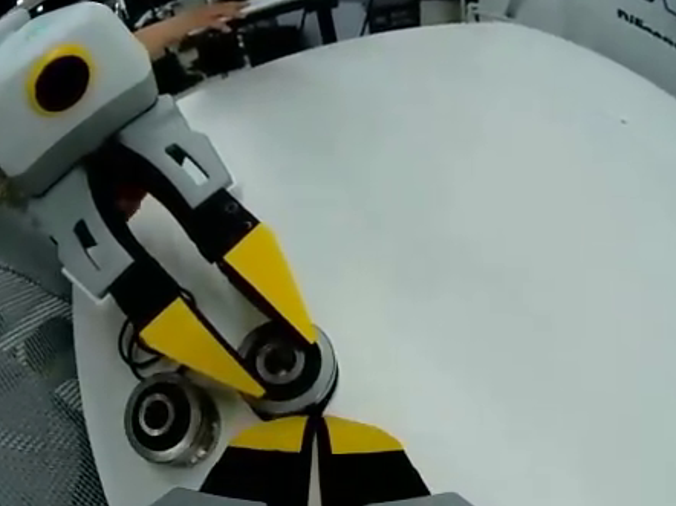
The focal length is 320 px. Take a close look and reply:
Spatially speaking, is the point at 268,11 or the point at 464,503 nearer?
the point at 464,503

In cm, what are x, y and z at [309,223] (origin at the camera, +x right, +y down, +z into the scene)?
(-1.7, -1.8, 19.6)

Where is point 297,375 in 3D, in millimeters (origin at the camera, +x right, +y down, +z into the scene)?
(-15, 47, 116)

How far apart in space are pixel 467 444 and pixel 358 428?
53 millimetres

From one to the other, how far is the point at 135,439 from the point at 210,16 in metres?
0.562

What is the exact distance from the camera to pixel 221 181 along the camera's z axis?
122 millimetres

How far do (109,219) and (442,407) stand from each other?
6.15 inches

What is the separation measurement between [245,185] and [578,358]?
0.240 metres

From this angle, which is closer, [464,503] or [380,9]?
[464,503]

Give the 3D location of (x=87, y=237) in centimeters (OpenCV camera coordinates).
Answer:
(-9.7, -0.6, 9.9)

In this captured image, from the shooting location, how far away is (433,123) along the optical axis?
0.876ft

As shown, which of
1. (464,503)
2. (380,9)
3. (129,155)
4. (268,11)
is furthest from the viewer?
(380,9)

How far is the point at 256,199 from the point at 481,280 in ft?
0.508

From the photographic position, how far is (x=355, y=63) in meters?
0.413

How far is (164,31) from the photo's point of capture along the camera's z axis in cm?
36.7

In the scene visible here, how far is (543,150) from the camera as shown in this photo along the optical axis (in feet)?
0.751

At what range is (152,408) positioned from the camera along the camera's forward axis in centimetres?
10.8

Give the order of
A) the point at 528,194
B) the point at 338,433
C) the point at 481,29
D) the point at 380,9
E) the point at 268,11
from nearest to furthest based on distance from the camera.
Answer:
the point at 338,433
the point at 528,194
the point at 268,11
the point at 481,29
the point at 380,9

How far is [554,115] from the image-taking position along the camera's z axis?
0.274 metres

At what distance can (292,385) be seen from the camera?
0.114 metres

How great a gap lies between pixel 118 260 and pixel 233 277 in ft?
0.150

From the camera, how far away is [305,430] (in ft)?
0.292

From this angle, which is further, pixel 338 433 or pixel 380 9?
pixel 380 9
